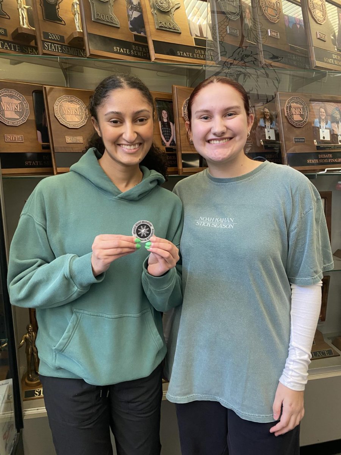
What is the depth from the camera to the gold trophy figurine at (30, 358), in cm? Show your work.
Edges: (27, 326), (34, 386)
Actual span across the view ≈ 31.6 cm
Span in the image = √((34 − 27)² + (386 − 326)²) = 60 px
Focal length ≈ 300 px
Distance from the camera = focal length × actual span ÷ span in the image = 300 × 31.6 ÷ 60 = 158.0 cm
